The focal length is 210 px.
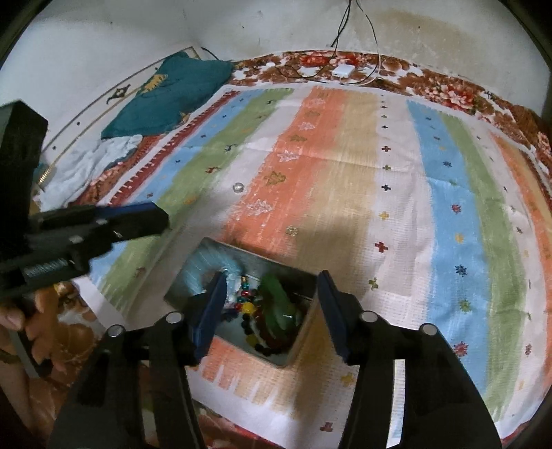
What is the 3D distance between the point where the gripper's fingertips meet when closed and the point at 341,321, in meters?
0.059

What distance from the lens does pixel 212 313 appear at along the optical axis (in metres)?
0.087

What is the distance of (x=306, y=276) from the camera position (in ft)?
0.627

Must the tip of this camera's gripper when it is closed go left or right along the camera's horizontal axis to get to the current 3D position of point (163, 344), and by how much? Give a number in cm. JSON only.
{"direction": "left", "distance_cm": 4.0}

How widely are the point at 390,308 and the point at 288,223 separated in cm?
18.0

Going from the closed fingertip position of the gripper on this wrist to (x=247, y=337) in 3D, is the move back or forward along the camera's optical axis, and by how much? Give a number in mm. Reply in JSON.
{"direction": "forward", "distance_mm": 84}

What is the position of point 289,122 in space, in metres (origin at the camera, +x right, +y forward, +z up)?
(0.037, 0.482, 0.257)

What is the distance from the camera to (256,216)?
12.63 inches

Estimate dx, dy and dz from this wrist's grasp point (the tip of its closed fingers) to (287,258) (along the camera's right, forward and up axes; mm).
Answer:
(15, 142, -5)

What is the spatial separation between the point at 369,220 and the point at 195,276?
244mm

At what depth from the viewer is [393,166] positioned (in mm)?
337

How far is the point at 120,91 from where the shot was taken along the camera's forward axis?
615 millimetres

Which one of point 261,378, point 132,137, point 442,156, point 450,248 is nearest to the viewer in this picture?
point 261,378

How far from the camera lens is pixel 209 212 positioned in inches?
13.46

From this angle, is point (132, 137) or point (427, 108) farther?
point (132, 137)

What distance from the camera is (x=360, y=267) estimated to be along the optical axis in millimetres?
244

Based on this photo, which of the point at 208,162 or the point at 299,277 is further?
the point at 208,162

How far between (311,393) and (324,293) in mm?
149

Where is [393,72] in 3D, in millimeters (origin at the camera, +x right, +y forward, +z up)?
(477, 586, 619)

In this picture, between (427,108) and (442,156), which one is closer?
(442,156)

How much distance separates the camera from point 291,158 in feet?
1.291

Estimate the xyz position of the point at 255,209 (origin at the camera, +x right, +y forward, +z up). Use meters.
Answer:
(-0.030, 0.330, 0.026)

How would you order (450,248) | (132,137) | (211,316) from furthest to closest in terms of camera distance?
1. (132,137)
2. (450,248)
3. (211,316)

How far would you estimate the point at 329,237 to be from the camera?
28.0 centimetres

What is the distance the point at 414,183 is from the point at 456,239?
122 millimetres

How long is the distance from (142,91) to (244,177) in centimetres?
80.2

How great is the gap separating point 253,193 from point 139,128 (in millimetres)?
602
